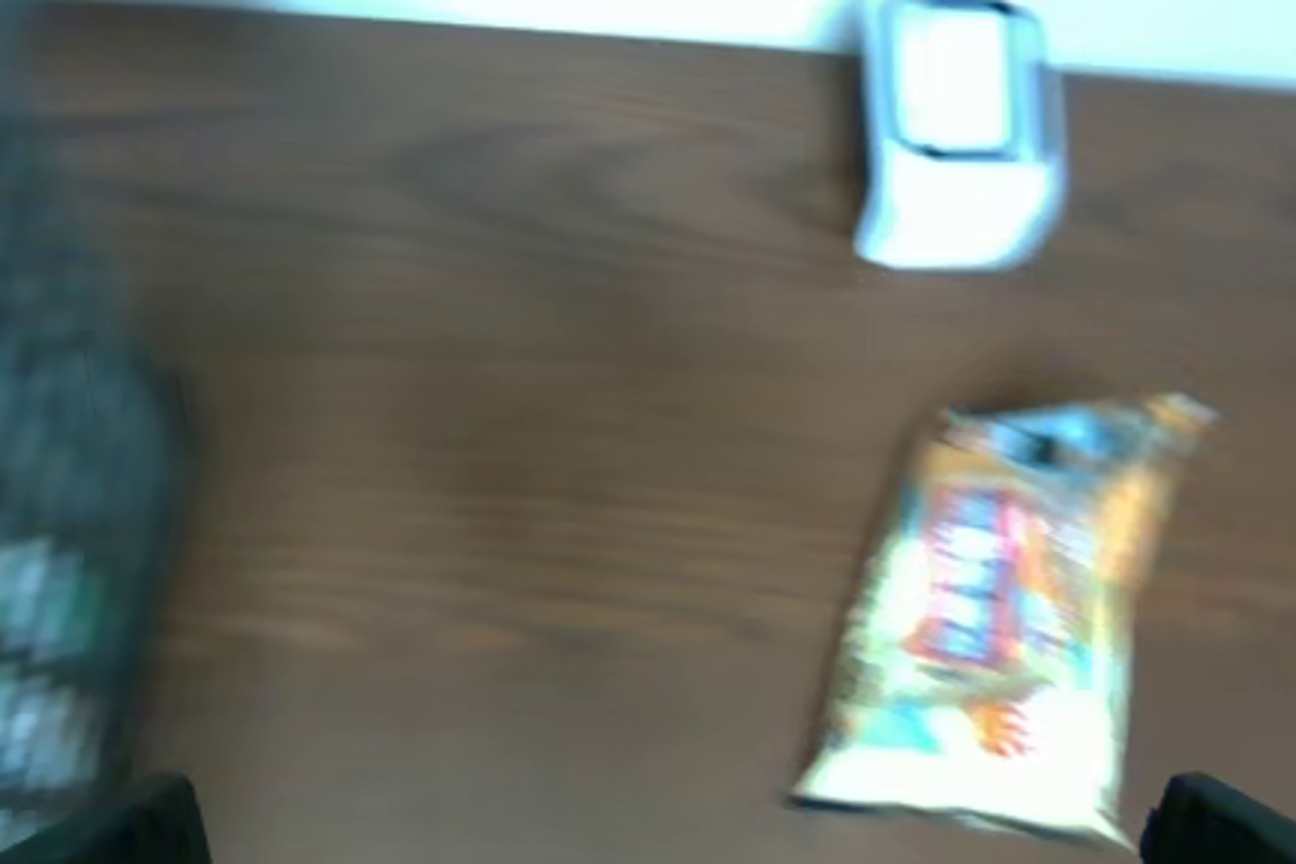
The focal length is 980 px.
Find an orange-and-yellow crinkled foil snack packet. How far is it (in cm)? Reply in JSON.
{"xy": [976, 727], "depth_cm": 41.3}
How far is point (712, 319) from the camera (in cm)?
50.7
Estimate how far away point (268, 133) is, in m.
0.507
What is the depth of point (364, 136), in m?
0.514
